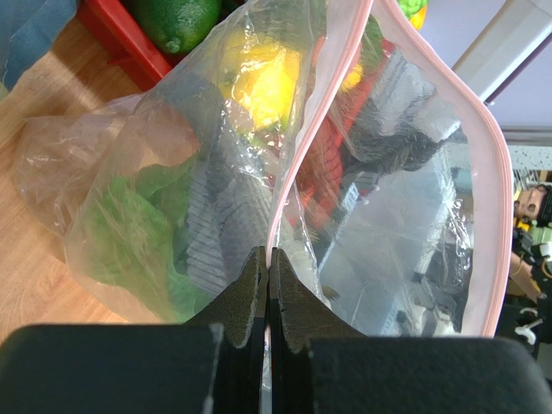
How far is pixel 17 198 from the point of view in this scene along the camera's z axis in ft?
0.92

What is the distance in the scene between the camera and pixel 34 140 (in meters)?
0.27

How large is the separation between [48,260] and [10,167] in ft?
0.26

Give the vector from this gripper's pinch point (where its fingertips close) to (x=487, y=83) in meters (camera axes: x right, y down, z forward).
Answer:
(0.240, -0.159, 0.270)

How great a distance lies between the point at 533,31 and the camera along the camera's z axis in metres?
0.38

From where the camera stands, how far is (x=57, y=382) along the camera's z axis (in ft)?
0.10

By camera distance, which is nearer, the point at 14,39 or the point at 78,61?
the point at 14,39

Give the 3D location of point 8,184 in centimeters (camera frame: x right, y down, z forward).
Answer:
(-20.2, -1.7, 27.6)

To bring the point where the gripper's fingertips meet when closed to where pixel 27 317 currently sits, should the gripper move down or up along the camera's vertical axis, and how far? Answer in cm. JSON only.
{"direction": "down", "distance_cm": 7.0}

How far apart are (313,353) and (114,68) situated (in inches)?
13.70

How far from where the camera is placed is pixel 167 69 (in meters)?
0.28

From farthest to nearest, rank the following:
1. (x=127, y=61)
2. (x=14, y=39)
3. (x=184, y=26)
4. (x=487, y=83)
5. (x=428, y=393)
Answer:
1. (x=487, y=83)
2. (x=127, y=61)
3. (x=184, y=26)
4. (x=14, y=39)
5. (x=428, y=393)

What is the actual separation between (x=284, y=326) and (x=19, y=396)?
2.05 inches

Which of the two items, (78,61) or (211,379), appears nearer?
(211,379)

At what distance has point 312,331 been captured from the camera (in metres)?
0.07

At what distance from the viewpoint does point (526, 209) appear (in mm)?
3751

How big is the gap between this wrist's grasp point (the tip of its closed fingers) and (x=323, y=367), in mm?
118

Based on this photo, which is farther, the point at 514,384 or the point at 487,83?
the point at 487,83

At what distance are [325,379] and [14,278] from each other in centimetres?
33.5

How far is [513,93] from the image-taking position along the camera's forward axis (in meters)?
0.74

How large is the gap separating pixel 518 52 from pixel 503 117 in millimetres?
454

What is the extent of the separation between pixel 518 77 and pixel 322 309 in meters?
0.81

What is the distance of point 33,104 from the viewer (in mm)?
280

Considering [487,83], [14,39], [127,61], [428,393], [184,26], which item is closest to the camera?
[428,393]

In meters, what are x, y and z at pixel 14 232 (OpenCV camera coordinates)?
(-0.203, 0.020, 0.284)

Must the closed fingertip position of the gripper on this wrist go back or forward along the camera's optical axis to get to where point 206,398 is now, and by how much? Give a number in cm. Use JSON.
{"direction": "back", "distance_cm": 11.8}

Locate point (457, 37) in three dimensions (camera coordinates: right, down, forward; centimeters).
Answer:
(34.7, -32.4, 71.4)
